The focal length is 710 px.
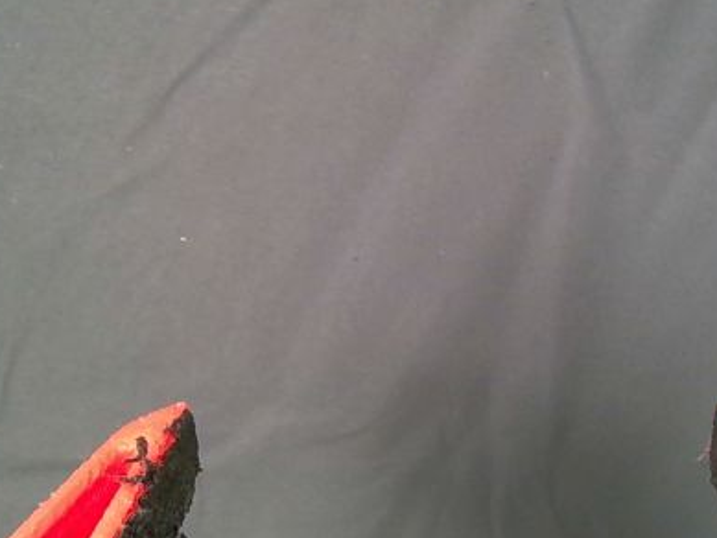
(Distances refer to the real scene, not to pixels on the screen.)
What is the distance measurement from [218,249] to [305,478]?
87 mm

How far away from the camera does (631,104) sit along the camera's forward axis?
234 millimetres

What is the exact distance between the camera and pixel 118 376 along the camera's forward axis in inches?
9.90

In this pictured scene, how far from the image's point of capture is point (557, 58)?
23.3cm

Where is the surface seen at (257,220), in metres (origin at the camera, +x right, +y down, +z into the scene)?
(-0.034, -0.017, 0.243)

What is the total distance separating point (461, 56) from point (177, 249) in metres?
0.115

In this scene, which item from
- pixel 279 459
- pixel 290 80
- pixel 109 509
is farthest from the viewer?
pixel 279 459

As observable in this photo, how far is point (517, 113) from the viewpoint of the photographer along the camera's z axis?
0.236 m

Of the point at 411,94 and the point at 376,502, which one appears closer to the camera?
the point at 411,94

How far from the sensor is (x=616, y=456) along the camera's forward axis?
9.96 inches

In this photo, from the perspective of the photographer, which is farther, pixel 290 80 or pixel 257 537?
pixel 257 537

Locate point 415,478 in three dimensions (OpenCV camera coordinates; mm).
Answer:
(21, 75, 256)

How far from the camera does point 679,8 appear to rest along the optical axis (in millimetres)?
229

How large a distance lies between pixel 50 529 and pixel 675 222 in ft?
0.729

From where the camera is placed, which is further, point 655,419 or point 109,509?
point 655,419

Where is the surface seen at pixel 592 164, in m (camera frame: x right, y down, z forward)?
(0.080, -0.035, 0.238)

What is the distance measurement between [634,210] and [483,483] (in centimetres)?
11.1

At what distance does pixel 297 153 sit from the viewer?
23.9 cm

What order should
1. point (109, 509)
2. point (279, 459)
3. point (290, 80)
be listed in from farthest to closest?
point (279, 459), point (290, 80), point (109, 509)

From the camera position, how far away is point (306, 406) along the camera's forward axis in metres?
0.252

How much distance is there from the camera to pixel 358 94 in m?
0.236

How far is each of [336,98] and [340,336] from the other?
81 millimetres

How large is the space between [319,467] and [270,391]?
1.30 inches
